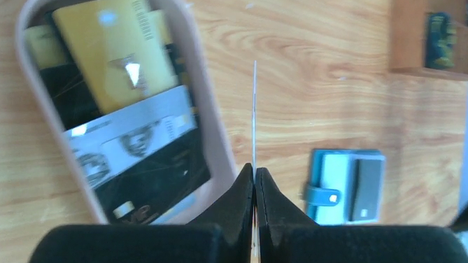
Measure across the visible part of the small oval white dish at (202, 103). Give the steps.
Actual span: about 12.0 cm
Edge pixels: (49, 122), (208, 76)
Apparent span = sqrt((208 - 49)^2 + (122 - 76)^2) = 166 px
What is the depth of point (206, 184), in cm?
26.4
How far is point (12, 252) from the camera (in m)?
0.188
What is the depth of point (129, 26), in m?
0.193
